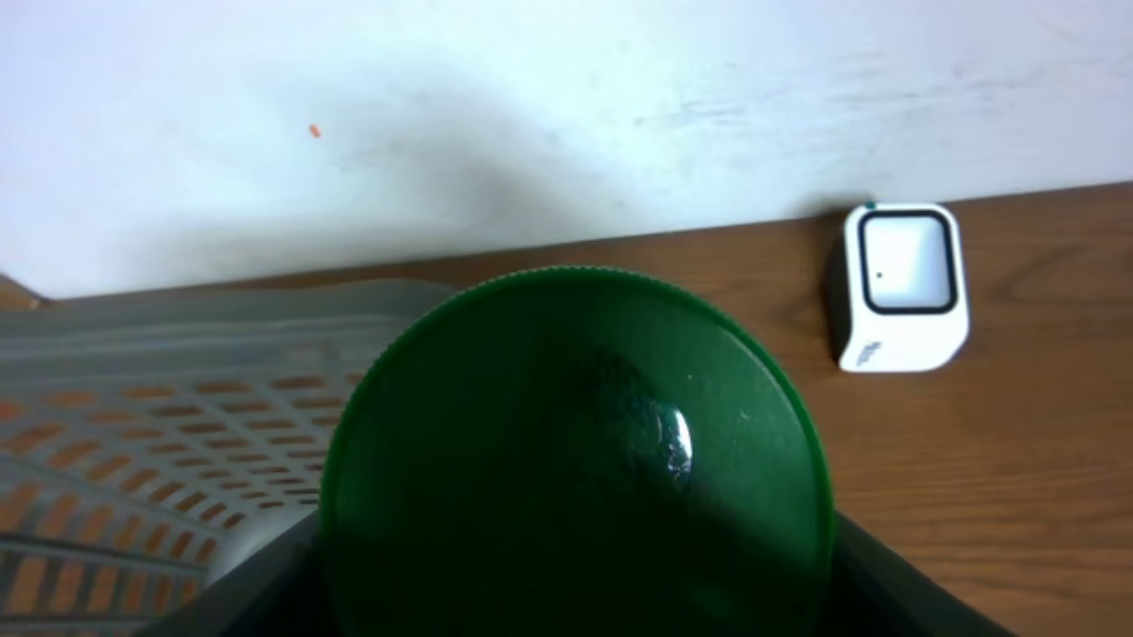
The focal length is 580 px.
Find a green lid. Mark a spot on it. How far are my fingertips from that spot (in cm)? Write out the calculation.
Where the fingertips would meet: at (565, 517), depth ≈ 9.5 cm
Green lid: at (576, 480), depth ≈ 7.4 cm
Forward = object depth − fingertip depth = 7.4 − 9.5 = -2.1 cm
Right of the fingertips ≈ 0.2 cm
Down from the fingertips ≈ -1.2 cm
Distance = √(forward² + right² + down²) = √((-2.1)² + 0.2² + (-1.2)²) = 2.4 cm
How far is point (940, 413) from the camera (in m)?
0.49
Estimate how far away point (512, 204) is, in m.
0.52
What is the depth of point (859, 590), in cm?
6.7
